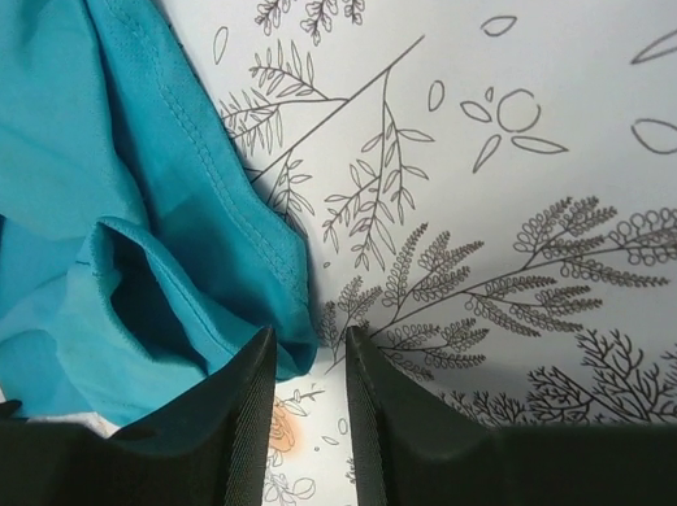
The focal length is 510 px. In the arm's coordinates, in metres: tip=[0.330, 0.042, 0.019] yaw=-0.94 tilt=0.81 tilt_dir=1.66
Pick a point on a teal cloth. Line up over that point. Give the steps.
Teal cloth: at (111, 253)
Going straight down, the gripper lands at: (332, 322)
Gap right in the image ≈ -0.062 m
Gap up in the image ≈ 0.017 m
Image right, in the arm's axes = (cos(yaw), sin(yaw)) = (cos(-0.94), sin(-0.94)) = (0.590, -0.808)
Image up, in the arm's axes = (-sin(yaw), cos(yaw)) = (0.808, 0.590)
Move = gap right × image right + gap up × image up = -0.062 × (0.590, -0.808) + 0.017 × (0.808, 0.590) = (-0.023, 0.060) m
New position = tip + move = (0.330, 0.042) + (-0.023, 0.060) = (0.307, 0.102) m
Distance to move = √((-0.023)² + 0.060²) = 0.064 m
Lined up already (within 0.02 m)? 0.064 ≥ 0.02, so no
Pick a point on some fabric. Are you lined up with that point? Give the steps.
Fabric: at (532, 104)
Going straight down, the gripper lands at: (332, 322)
Gap right in the image ≈ 0.049 m
Gap up in the image ≈ 0.070 m
Image right, in the arm's axes = (cos(yaw), sin(yaw)) = (cos(-0.94), sin(-0.94)) = (0.590, -0.808)
Image up, in the arm's axes = (-sin(yaw), cos(yaw)) = (0.808, 0.590)
Move = gap right × image right + gap up × image up = 0.049 × (0.590, -0.808) + 0.070 × (0.808, 0.590) = (0.085, 0.002) m
New position = tip + move = (0.330, 0.042) + (0.085, 0.002) = (0.415, 0.044) m
Distance to move = √(0.085² + 0.002²) = 0.085 m
Lined up (within 0.02 m)? 0.085 ≥ 0.02, so no
